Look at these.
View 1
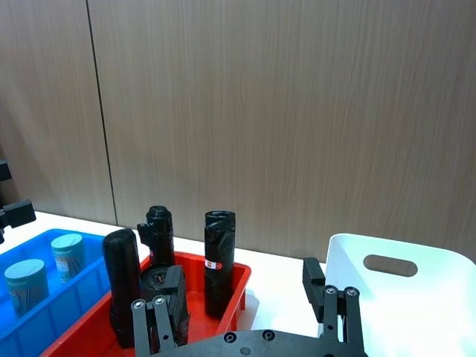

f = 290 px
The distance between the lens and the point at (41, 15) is 0.626 meters.
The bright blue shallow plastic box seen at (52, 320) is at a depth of 0.400 meters.
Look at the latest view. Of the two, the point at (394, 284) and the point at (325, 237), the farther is the point at (325, 237).
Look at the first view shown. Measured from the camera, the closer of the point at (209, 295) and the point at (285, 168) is the point at (209, 295).
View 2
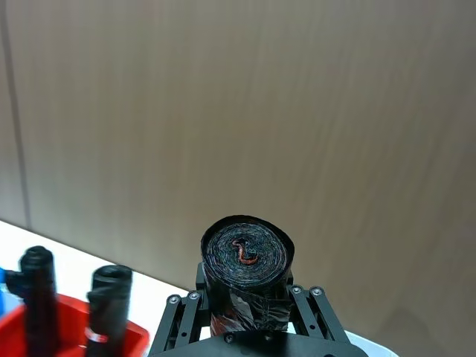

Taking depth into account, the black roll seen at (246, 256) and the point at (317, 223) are 0.318 meters apart.
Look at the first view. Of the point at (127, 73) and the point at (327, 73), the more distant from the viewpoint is the point at (127, 73).
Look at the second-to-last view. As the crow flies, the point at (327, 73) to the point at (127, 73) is 0.406 meters.
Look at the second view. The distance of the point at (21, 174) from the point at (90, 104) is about 0.245 meters.
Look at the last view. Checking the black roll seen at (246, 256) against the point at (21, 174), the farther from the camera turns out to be the point at (21, 174).
